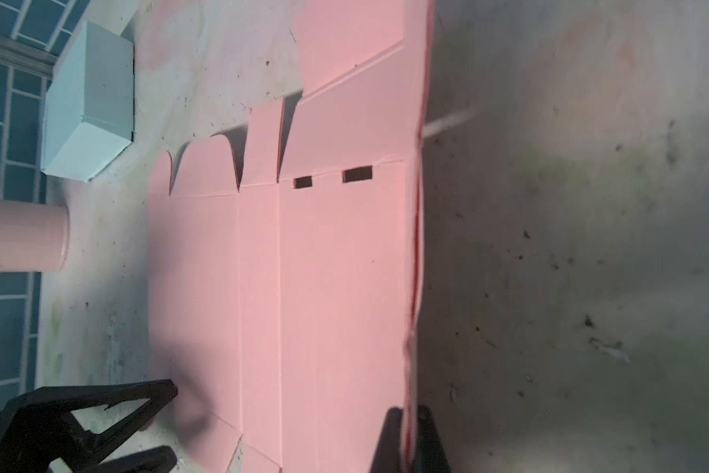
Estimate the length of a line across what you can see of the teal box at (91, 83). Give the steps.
True size ≈ 17.1 cm
Endpoints: (83, 180), (97, 25)
Apparent size = √((97 − 83)² + (180 − 25)²) = 156 px
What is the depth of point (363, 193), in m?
0.137
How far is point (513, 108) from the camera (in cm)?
12.9
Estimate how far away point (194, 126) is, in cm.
27.7
